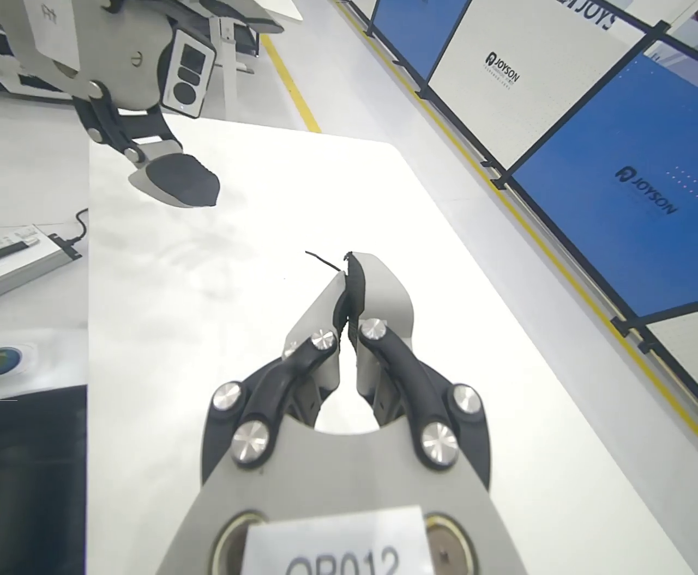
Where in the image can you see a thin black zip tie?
(324, 262)

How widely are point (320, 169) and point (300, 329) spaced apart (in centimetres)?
44.0

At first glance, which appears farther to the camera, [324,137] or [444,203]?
[444,203]

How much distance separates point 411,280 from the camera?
415 millimetres

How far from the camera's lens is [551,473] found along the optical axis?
0.325 meters

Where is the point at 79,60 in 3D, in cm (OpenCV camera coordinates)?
(-14.7, -11.4, 12.7)

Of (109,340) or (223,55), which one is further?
(223,55)

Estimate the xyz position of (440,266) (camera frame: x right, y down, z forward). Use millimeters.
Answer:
(164, -14, 460)

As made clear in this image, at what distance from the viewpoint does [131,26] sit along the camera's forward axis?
0.129 m

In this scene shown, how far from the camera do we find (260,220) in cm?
36.2

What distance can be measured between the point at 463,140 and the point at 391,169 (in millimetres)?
2365

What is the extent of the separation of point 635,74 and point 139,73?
255.4 cm

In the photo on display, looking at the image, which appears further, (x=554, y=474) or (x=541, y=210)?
(x=541, y=210)

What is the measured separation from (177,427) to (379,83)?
3.017 m

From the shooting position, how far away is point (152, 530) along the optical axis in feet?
0.589

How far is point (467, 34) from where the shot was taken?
2.218 m

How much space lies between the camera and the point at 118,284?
0.252 meters

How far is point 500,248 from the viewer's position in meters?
1.785
